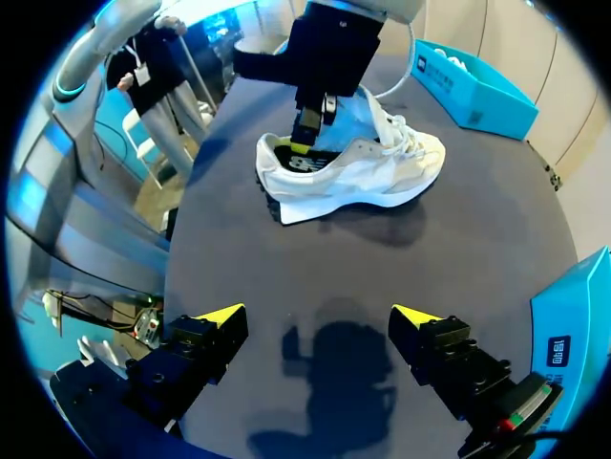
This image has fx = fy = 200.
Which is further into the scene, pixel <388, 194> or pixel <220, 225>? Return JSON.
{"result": "pixel <220, 225>"}
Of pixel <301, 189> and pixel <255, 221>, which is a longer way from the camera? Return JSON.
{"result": "pixel <255, 221>"}
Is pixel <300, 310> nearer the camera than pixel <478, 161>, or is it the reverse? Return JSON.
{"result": "pixel <300, 310>"}
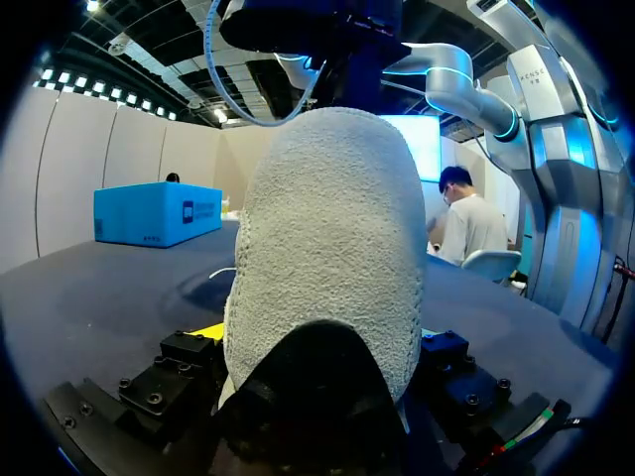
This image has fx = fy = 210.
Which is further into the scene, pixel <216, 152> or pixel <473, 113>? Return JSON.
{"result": "pixel <216, 152>"}
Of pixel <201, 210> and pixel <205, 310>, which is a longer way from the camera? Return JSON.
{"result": "pixel <201, 210>"}
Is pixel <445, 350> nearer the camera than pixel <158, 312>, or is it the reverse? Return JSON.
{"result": "pixel <445, 350>"}
